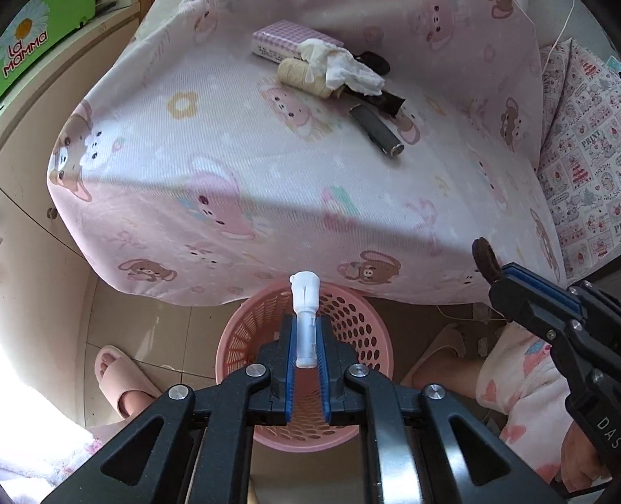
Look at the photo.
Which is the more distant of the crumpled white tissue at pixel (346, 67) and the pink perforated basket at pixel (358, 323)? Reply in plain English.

For the crumpled white tissue at pixel (346, 67) versus the pink perforated basket at pixel (358, 323), the deeper object is the pink perforated basket.

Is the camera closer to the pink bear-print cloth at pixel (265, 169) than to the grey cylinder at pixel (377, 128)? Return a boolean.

True

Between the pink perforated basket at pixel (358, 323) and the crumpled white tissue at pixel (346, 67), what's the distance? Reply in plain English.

As the crow flies, the pink perforated basket at pixel (358, 323) to the crumpled white tissue at pixel (346, 67) is 34.7 cm.

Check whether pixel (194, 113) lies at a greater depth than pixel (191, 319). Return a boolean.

False

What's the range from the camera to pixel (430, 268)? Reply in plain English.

Looking through the camera, pixel (430, 268) is about 17.6 cm away.

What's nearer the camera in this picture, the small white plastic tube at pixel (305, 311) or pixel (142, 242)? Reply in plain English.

In the comparison between the small white plastic tube at pixel (305, 311) and pixel (142, 242), the closer to the camera is the small white plastic tube at pixel (305, 311).

